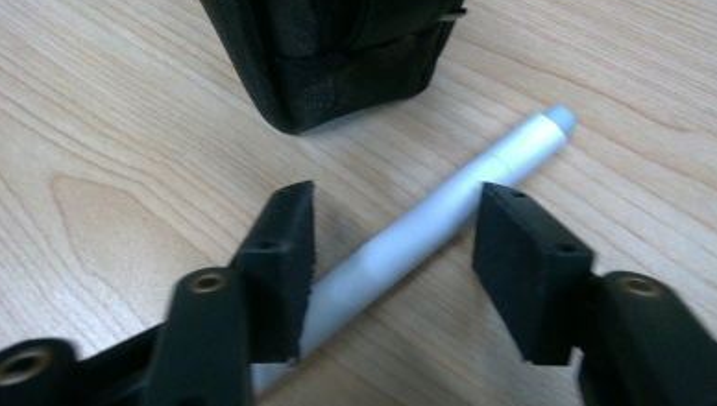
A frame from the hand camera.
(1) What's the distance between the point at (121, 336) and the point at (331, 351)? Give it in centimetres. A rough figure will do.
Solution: Roughly 5 centimeters in a straight line.
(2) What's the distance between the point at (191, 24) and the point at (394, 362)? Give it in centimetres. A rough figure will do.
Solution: Roughly 13 centimeters in a straight line.
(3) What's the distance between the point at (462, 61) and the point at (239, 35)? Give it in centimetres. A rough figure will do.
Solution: Roughly 8 centimeters in a straight line.
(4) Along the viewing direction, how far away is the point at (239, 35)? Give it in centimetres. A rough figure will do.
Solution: 9 centimeters or so.
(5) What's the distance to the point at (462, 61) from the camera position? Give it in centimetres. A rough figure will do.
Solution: Maybe 14 centimeters.
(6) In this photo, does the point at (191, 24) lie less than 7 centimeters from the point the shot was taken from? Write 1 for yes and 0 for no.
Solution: 0
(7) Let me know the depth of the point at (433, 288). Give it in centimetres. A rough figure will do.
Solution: 11 centimeters from the camera.
